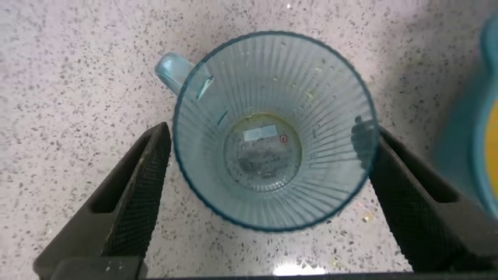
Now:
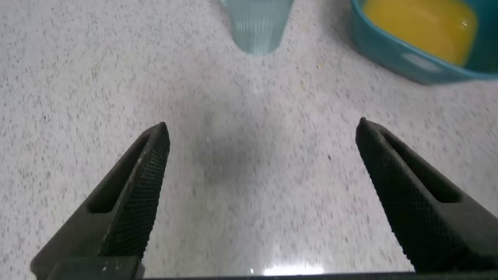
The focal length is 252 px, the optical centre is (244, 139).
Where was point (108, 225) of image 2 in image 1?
on the gripper
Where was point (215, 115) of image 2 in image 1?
out of view
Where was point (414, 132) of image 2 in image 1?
out of view
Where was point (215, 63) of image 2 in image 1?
[185, 208]
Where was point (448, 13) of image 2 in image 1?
out of view
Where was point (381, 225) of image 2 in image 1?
out of view
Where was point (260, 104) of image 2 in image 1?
out of view
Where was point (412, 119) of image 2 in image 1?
out of view
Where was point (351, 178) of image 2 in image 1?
out of view
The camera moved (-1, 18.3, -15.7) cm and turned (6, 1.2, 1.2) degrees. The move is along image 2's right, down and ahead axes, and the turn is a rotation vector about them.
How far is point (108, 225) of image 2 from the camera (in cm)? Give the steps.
In image 1: it moves with the camera, so can't triangulate
Depth by eye ~ 6.9 cm
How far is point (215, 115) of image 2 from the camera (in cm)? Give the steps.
In image 1: out of view, so can't triangulate
Depth by eye ~ 33.0 cm
